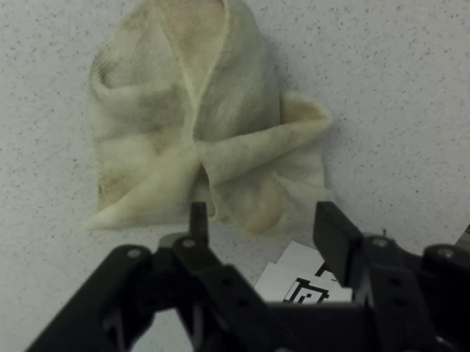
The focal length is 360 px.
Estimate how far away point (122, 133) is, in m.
0.26
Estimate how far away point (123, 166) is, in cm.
27.2
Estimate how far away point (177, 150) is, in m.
0.27
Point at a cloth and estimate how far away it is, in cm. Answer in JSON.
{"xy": [205, 138], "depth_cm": 20.4}
